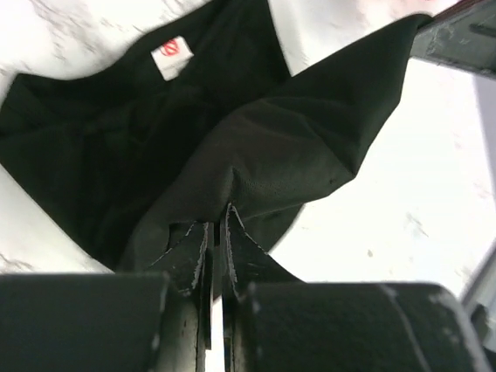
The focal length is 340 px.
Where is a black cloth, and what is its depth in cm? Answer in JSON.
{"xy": [127, 154], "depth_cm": 24.3}
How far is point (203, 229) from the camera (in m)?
0.116
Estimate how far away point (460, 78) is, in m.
0.525
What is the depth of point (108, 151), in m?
0.235
